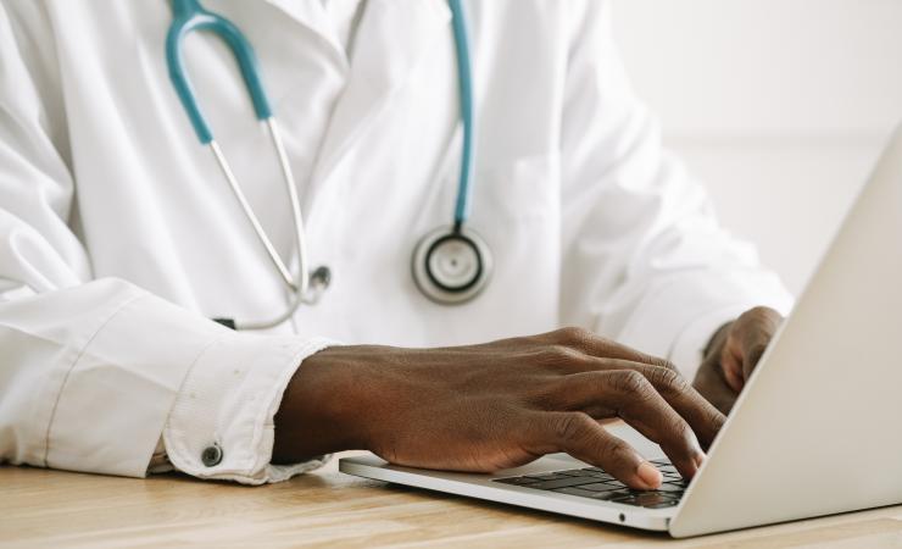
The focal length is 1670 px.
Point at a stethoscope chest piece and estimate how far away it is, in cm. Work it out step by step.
Location: (451, 265)
Edges: (413, 276), (490, 254)
Apparent size = sqrt((490 - 413)^2 + (276 - 254)^2) = 80 px
True size ≈ 5.0 cm
Depth = focal length * true size / apparent size = 1670 * 5.0 / 80 = 104.4 cm
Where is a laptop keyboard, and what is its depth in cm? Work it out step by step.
Location: (606, 486)
Edges: (494, 481), (684, 491)
Apparent size = sqrt((684 - 494)^2 + (491 - 481)^2) = 190 px
True size ≈ 7.3 cm
Depth = focal length * true size / apparent size = 1670 * 7.3 / 190 = 64.2 cm
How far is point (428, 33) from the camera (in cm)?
104.4
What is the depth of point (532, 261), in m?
1.090
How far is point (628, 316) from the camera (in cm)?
109.1
